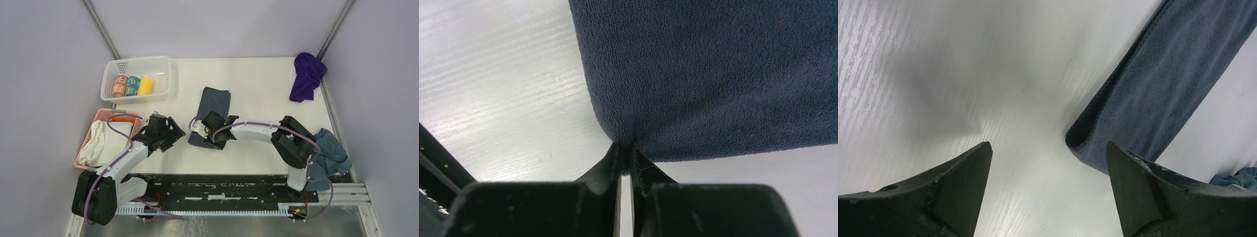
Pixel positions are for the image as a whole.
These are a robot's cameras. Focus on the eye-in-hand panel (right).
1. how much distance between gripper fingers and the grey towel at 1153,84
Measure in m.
0.153 metres
